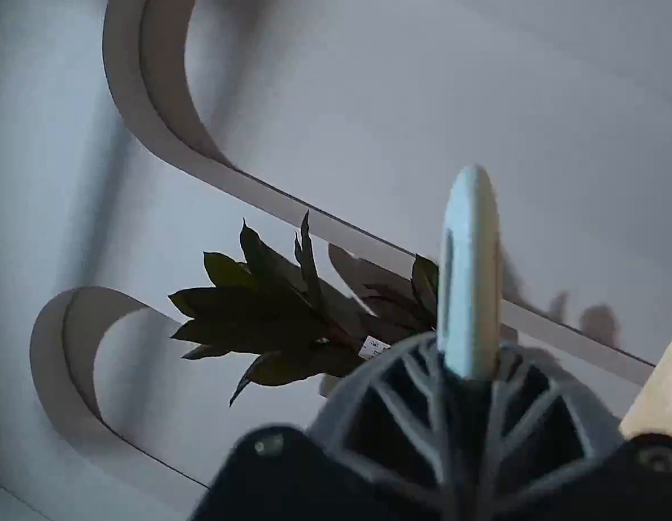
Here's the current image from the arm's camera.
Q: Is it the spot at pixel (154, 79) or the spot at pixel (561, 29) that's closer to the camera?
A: the spot at pixel (561, 29)
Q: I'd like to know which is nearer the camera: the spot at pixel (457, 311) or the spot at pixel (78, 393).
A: the spot at pixel (457, 311)
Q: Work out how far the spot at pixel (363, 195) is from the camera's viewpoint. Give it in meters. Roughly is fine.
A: ~1.8 m
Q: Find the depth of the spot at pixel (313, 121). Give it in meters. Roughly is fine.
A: ~1.8 m
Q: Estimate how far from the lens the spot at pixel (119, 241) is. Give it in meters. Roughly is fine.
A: ~1.9 m
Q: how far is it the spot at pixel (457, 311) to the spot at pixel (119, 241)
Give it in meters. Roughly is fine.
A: ~2.0 m
